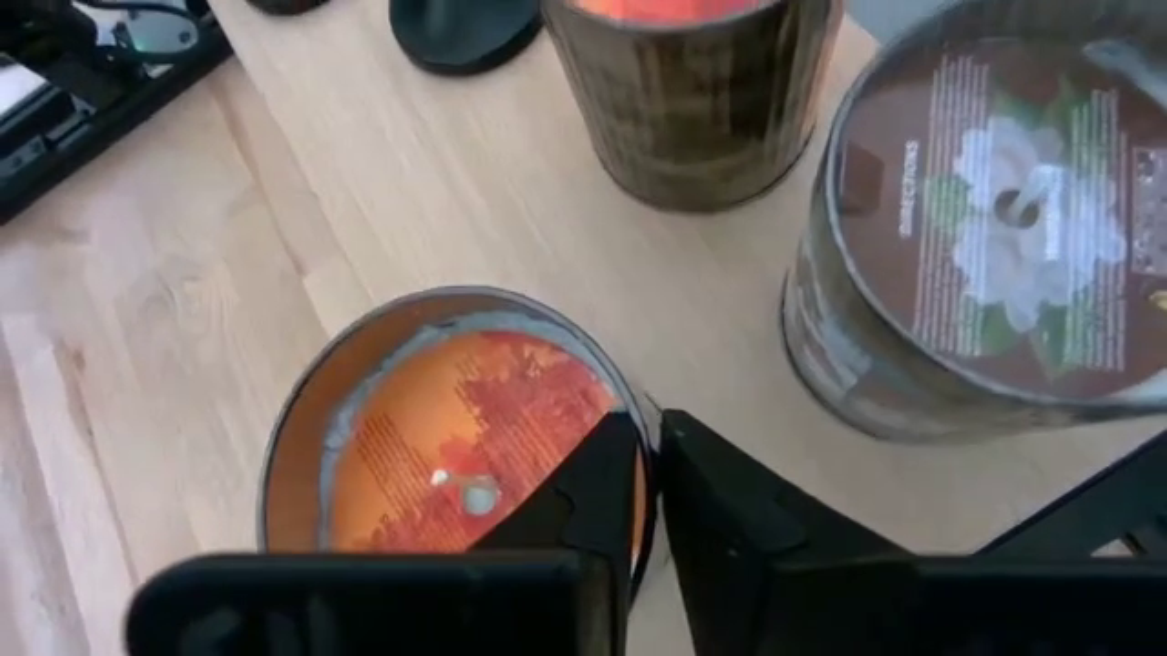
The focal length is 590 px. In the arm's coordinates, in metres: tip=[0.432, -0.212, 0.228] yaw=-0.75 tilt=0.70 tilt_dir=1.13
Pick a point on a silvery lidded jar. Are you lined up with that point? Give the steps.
Silvery lidded jar: pixel (987, 217)
Where the gripper would land if it went straight down: (711, 486)
Error right in the image ≈ 0.063 m
Error up in the image ≈ 0.035 m
Image right, in the arm's axes = (cos(yaw), sin(yaw)) = (cos(-0.75), sin(-0.75)) = (0.732, -0.682)
Image up, in the arm's axes = (-sin(yaw), cos(yaw)) = (0.682, 0.732)
Move = error right · image right + error up · image up = 0.063 · (0.732, -0.682) + 0.035 · (0.682, 0.732) = (0.070, -0.017) m
Goal = tip + move = (0.432, -0.212) + (0.070, -0.017) = (0.502, -0.229) m
Length of the move = √(0.070² + (-0.017)²) = 0.072 m
Lined up (within 0.02 m)? 0.072 ≥ 0.02, so no
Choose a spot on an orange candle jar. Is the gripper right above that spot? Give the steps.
Orange candle jar: pixel (438, 454)
Where the gripper would land if it went straight down: (711, 486)
Error right in the image ≈ -0.050 m
Error up in the image ≈ -0.002 m
Image right, in the arm's axes = (cos(yaw), sin(yaw)) = (cos(-0.75), sin(-0.75)) = (0.732, -0.682)
Image up, in the arm's axes = (-sin(yaw), cos(yaw)) = (0.682, 0.732)
Move = error right · image right + error up · image up = -0.050 · (0.732, -0.682) + (-0.002) · (0.682, 0.732) = (-0.038, 0.033) m
Goal = tip + move = (0.432, -0.212) + (-0.038, 0.033) = (0.394, -0.179) m
Length of the move = √((-0.038)² + 0.033²) = 0.050 m
Lined up (within 0.02 m)? 0.050 ≥ 0.02, so no
